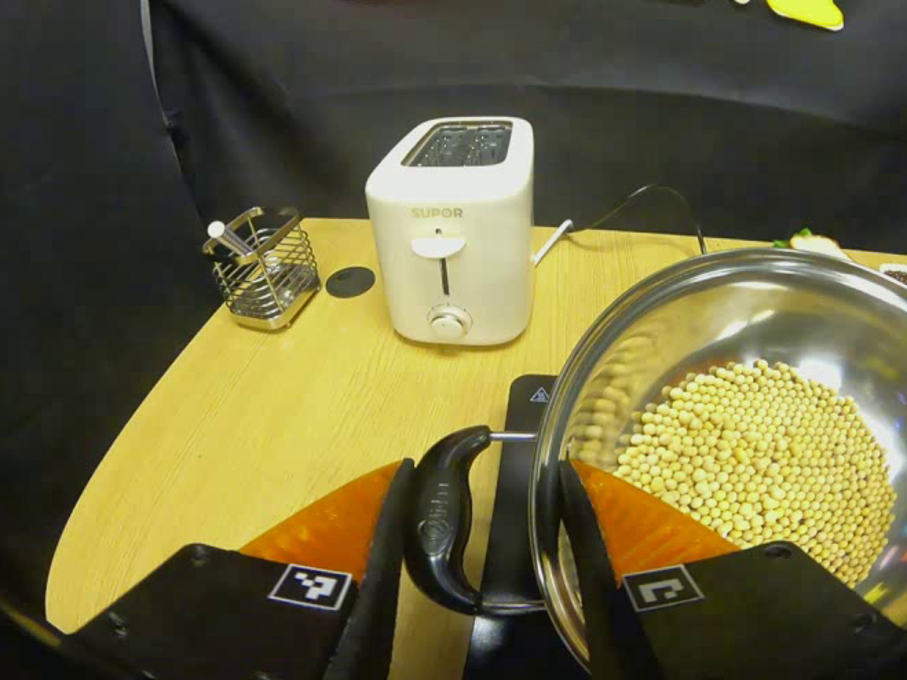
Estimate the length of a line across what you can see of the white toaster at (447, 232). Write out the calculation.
Real size ≈ 11.3 cm
Opposite edges: (372, 232), (530, 232)
Size in the image = 530 - 372 = 158 px
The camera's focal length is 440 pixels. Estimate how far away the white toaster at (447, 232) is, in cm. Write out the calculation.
Distance = focal length · real size / size in the image = 440 · 11.3 / 158 = 31.5 cm
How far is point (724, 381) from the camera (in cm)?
21.2
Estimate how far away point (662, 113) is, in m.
0.51
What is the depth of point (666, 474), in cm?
17.4
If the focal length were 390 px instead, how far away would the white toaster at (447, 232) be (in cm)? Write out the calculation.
Distance = focal length · real size / size in the image = 390 · 11.3 / 158 = 27.9 cm
